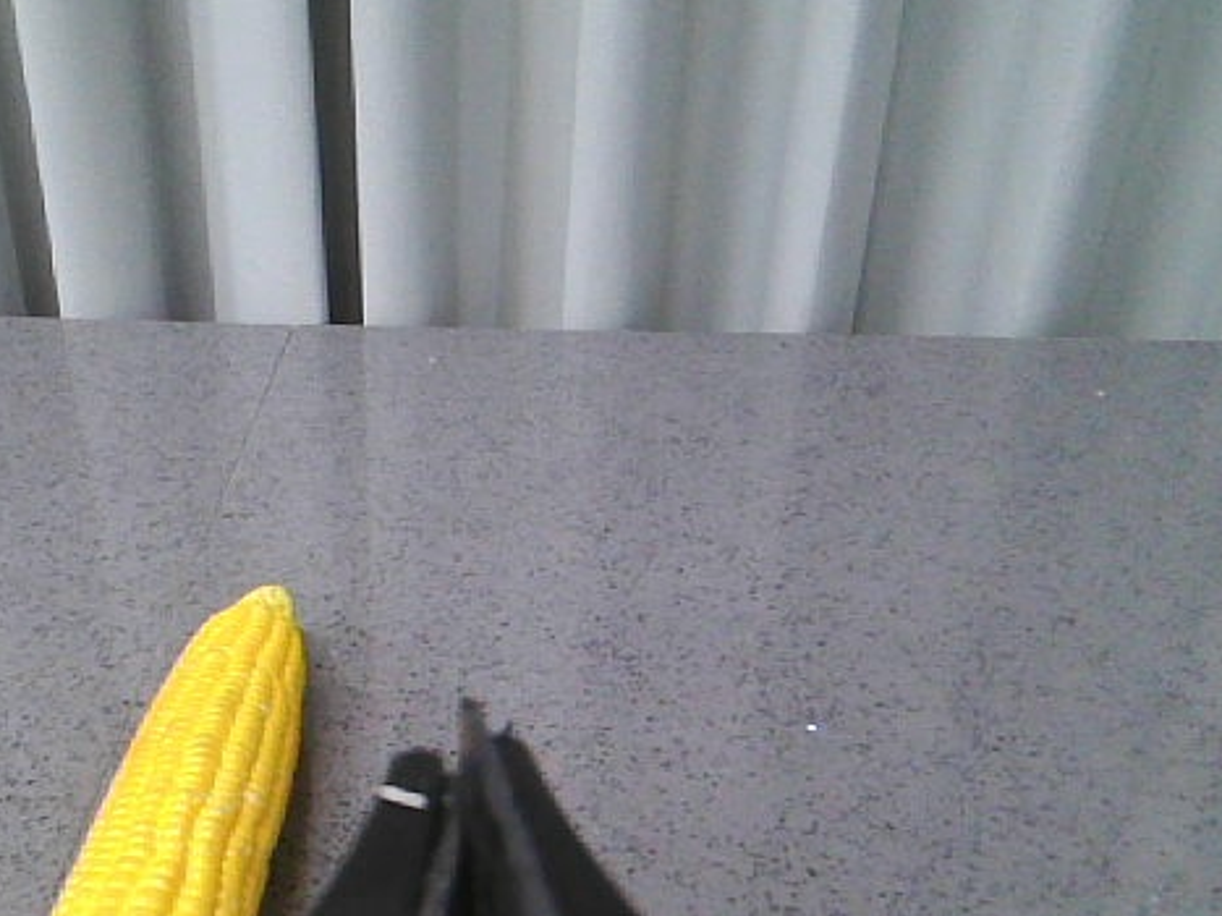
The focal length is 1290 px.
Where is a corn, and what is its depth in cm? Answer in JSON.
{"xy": [155, 912], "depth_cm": 29.9}
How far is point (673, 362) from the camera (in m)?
0.685
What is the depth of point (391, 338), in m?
0.713
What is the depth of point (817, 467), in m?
0.584
